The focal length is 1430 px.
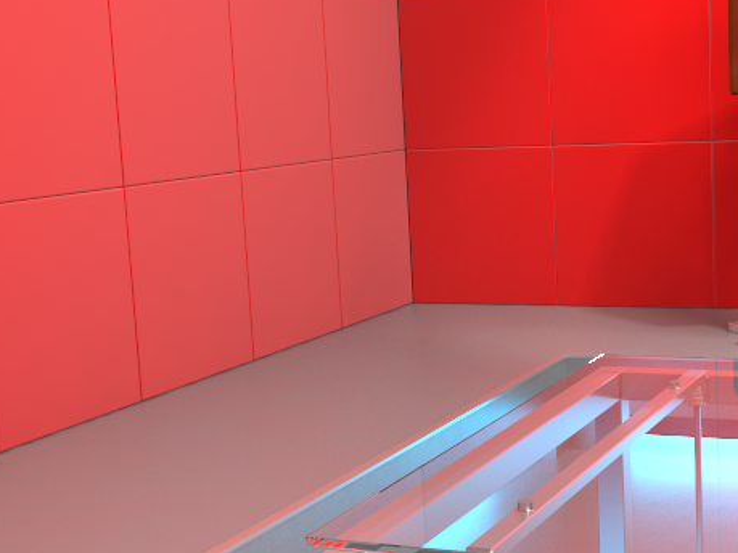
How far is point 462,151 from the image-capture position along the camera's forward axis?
4.53 meters

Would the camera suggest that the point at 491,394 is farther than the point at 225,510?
Yes

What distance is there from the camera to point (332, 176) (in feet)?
13.7

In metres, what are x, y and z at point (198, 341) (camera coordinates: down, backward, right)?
(0.16, -3.56, -0.42)

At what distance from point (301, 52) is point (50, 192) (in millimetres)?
1153

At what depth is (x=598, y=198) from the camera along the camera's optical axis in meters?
4.34

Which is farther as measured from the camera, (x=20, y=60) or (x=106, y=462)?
(x=20, y=60)

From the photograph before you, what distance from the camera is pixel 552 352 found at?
3.67 metres

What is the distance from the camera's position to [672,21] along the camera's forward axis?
4168 mm

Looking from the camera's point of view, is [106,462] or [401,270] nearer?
[106,462]

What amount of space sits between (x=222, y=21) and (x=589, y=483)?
2.94 metres

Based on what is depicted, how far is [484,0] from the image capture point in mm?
4424

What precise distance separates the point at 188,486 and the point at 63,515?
9.4 inches

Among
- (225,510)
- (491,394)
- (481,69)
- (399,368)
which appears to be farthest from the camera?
(481,69)

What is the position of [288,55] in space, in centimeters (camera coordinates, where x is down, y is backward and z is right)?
(-61, -395, -22)

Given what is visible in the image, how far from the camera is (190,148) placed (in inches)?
139

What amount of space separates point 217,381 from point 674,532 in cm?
284

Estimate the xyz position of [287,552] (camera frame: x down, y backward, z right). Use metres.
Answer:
(0.46, -2.36, -0.14)

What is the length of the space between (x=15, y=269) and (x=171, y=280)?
551 millimetres

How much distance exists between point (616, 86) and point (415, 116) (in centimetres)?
67

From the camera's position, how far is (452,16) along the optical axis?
448 centimetres

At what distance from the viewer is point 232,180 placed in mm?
3699

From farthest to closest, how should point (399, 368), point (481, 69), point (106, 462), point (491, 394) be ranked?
point (481, 69)
point (399, 368)
point (491, 394)
point (106, 462)
